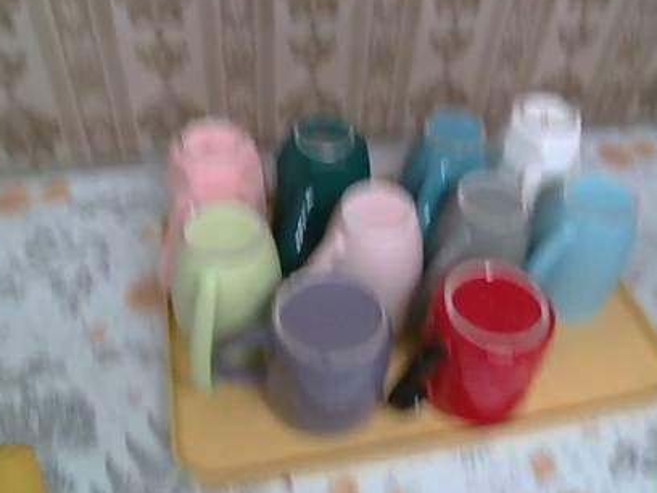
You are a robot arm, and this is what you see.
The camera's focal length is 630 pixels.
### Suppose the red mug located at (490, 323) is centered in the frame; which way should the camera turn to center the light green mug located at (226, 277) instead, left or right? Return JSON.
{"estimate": "left"}

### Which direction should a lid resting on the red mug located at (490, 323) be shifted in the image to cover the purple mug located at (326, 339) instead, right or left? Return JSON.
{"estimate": "left"}

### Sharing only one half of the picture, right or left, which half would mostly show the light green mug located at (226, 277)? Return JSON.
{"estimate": "left"}

